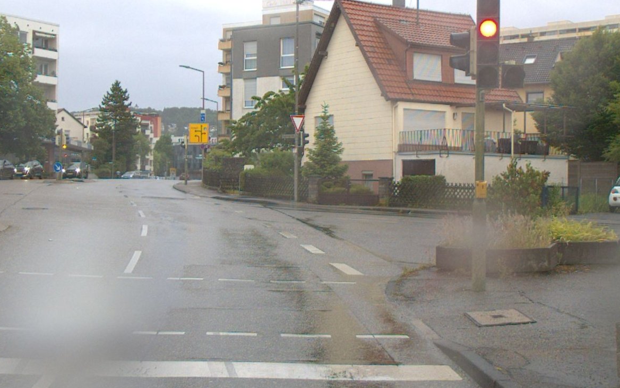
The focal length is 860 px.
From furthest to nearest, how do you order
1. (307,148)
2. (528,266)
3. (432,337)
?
(307,148) → (528,266) → (432,337)

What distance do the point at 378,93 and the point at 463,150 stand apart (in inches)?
203

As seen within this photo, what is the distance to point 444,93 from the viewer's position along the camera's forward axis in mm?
39344

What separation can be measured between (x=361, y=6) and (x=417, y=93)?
5489mm

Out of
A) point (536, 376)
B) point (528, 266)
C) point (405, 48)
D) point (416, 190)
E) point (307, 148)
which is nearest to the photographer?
point (536, 376)

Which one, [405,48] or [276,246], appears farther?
[405,48]

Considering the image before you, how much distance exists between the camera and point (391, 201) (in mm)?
33834

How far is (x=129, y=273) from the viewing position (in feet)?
39.9

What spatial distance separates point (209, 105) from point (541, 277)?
187ft

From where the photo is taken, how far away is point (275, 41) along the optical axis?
67.9 metres

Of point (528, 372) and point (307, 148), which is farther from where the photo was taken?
point (307, 148)

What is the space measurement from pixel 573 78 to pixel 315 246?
3283 centimetres

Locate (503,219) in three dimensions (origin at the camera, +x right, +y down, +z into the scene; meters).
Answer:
(2.83, 0.36, 12.73)

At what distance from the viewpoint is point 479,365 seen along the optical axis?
6.69 metres

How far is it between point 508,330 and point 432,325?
933 mm

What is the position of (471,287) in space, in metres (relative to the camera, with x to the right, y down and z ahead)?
(1.99, 1.10, 10.77)

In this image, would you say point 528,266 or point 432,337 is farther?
point 528,266

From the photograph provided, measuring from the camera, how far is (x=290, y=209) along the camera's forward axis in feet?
98.1

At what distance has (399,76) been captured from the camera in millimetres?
38615

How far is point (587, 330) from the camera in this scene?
25.0 feet

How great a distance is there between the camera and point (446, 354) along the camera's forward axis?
24.1ft

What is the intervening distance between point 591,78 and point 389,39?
12.1 metres

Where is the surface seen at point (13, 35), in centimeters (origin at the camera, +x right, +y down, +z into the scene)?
(-2687, -1365, 7627)
